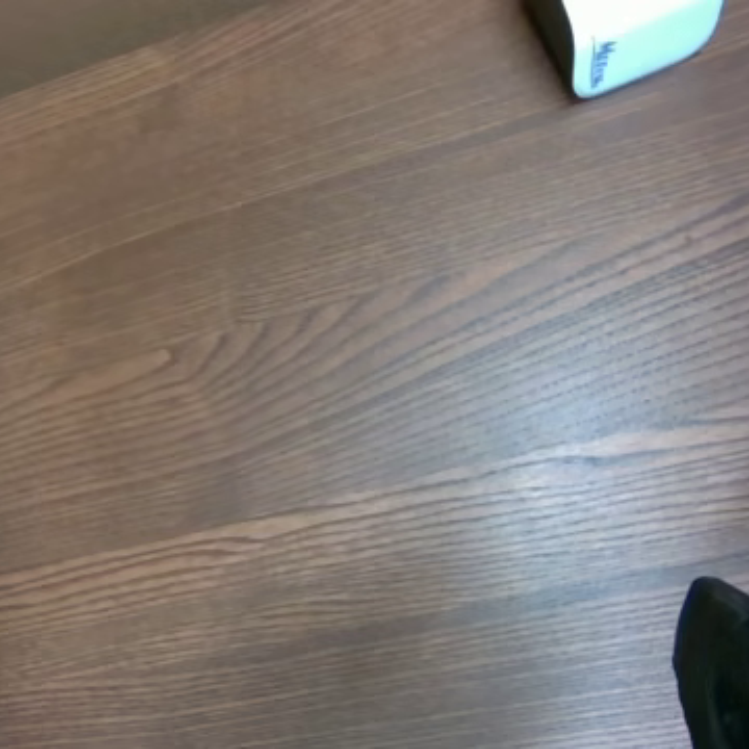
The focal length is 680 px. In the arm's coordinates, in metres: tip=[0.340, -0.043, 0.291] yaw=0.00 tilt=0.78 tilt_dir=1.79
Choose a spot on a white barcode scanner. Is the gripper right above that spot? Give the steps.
White barcode scanner: pixel (614, 40)
Going straight down, the gripper lands at: (423, 594)
Gap right in the picture ≈ 0.126 m
Gap up in the picture ≈ 0.307 m
Picture right, in the arm's axes = (cos(yaw), sin(yaw)) = (cos(0.00), sin(0.00)) = (1.000, 0.000)
Picture up, in the arm's axes = (-sin(yaw), cos(yaw)) = (0.000, 1.000)
Move = gap right × picture right + gap up × picture up = 0.126 × (1.000, 0.000) + 0.307 × (0.000, 1.000) = (0.126, 0.307) m
New position = tip + move = (0.340, -0.043) + (0.126, 0.307) = (0.466, 0.264) m
Length of the move = √(0.126² + 0.307²) = 0.332 m
Lined up (within 0.02 m)? 0.332 ≥ 0.02, so no
